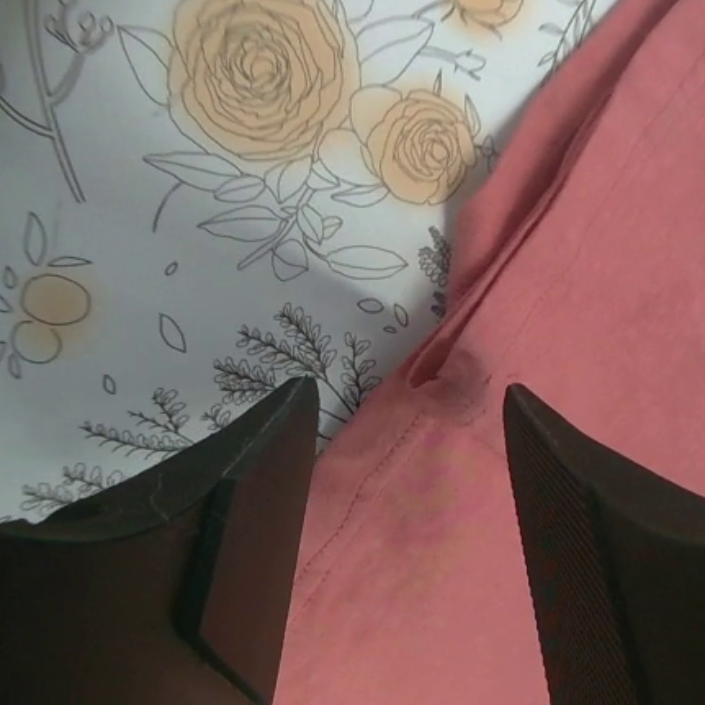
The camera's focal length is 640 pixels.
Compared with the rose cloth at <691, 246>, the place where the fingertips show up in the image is lower.
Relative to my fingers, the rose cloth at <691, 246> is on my right.
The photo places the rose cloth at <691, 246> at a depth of 0.188 m.
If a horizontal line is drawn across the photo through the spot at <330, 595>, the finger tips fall above it.
